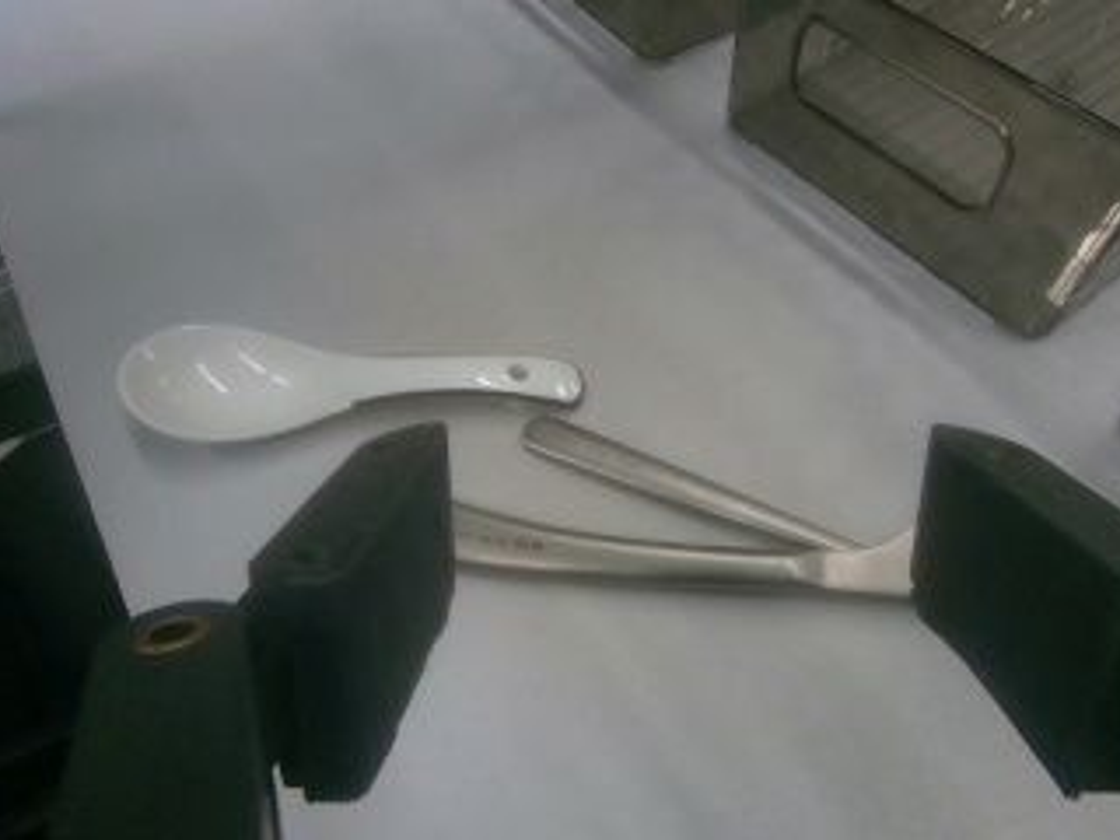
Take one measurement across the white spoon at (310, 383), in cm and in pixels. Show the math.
Physical size ≈ 13.3 cm
Endpoints: (120, 383), (579, 383)
Size in pixels = 579 − 120 = 459 px
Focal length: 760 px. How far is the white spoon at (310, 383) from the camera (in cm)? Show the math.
Depth = focal length × physical size / size in pixels = 760 × 13.3 / 459 = 22.0 cm
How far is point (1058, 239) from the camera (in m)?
0.216
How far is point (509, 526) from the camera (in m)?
0.211
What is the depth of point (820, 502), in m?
0.219
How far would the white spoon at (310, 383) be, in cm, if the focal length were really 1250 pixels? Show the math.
Depth = focal length × physical size / size in pixels = 1250 × 13.3 / 459 = 36.2 cm
